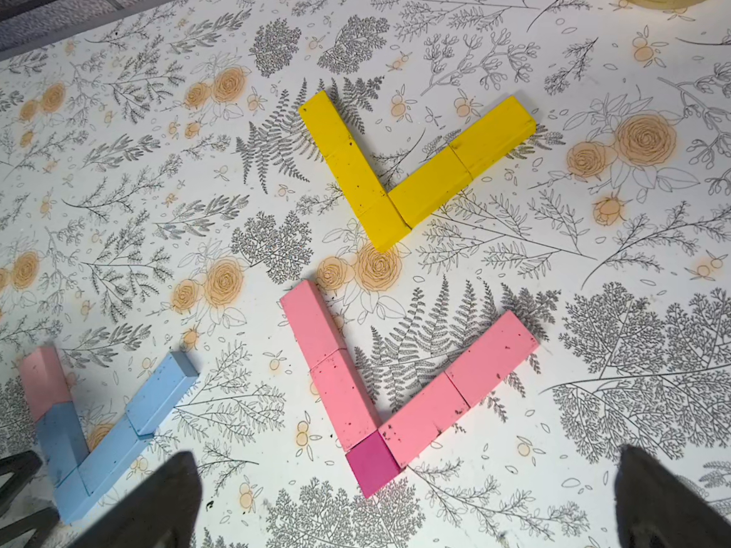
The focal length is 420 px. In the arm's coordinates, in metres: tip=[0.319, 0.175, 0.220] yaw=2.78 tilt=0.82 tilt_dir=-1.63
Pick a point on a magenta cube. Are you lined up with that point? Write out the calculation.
Magenta cube: pixel (374, 466)
Going straight down, the gripper lands at: (499, 410)
Error right in the image ≈ -0.085 m
Error up in the image ≈ -0.035 m
Image right, in the arm's axes = (cos(yaw), sin(yaw)) = (cos(2.78), sin(2.78)) = (-0.935, 0.354)
Image up, in the arm's axes = (-sin(yaw), cos(yaw)) = (-0.354, -0.935)
Move = error right × image right + error up × image up = -0.085 × (-0.935, 0.354) + (-0.035) × (-0.354, -0.935) = (0.092, 0.003) m
Target = tip + move = (0.319, 0.175) + (0.092, 0.003) = (0.411, 0.178) m
Distance to move = √(0.092² + 0.003²) = 0.092 m
Lined up (within 0.02 m)? 0.092 ≥ 0.02, so no
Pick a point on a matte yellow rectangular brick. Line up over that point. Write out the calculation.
Matte yellow rectangular brick: pixel (504, 129)
Going straight down, the gripper lands at: (499, 410)
Error right in the image ≈ 0.016 m
Error up in the image ≈ 0.190 m
Image right, in the arm's axes = (cos(yaw), sin(yaw)) = (cos(2.78), sin(2.78)) = (-0.935, 0.354)
Image up, in the arm's axes = (-sin(yaw), cos(yaw)) = (-0.354, -0.935)
Move = error right × image right + error up × image up = 0.016 × (-0.935, 0.354) + 0.190 × (-0.354, -0.935) = (-0.082, -0.172) m
Target = tip + move = (0.319, 0.175) + (-0.082, -0.172) = (0.237, 0.003) m
Distance to move = √((-0.082)² + (-0.172)²) = 0.191 m
Lined up before the move (within 0.02 m)? 0.191 ≥ 0.02, so no
